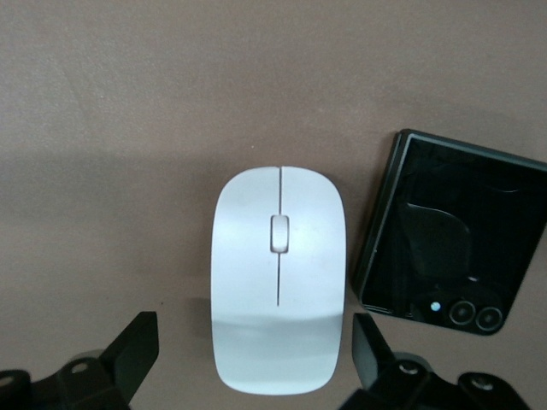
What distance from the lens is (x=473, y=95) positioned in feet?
0.480

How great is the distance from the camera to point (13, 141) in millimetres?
146

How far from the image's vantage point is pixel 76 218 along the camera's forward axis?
153mm

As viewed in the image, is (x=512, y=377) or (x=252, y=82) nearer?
(x=252, y=82)

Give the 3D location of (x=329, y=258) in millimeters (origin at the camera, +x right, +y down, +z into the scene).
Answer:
(22, 20, 135)

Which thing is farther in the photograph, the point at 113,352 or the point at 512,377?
the point at 512,377

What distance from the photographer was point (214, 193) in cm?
15.2

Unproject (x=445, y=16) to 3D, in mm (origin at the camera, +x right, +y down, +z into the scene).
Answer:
(73, -82, 141)

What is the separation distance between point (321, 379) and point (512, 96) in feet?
0.501

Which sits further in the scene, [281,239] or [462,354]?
[462,354]

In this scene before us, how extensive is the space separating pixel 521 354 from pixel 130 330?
7.51 inches

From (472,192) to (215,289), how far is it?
11.7 cm

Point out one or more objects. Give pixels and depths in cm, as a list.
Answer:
- glossy black phone [449,231]: 14.4 cm
- smooth white oval mouse [278,276]: 13.5 cm

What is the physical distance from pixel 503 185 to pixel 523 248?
0.031 m

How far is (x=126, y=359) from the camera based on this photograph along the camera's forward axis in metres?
0.120

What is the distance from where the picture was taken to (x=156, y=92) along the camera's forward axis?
14.4cm

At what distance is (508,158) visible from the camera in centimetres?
14.0

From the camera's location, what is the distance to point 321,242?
5.29 inches
